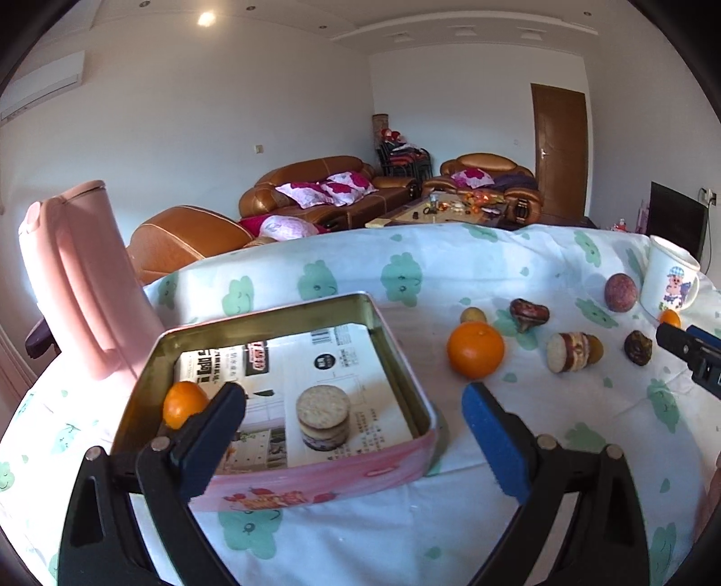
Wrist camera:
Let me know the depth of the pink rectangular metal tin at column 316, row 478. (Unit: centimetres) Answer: roughly 11.0cm
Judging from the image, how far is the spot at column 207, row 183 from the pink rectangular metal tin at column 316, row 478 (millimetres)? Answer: roughly 2619mm
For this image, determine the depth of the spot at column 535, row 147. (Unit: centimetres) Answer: roughly 289.8cm
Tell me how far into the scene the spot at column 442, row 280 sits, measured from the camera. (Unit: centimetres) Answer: roughly 29.4cm
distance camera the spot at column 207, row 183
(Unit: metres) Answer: roughly 2.052m
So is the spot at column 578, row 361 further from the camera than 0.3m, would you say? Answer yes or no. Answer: no
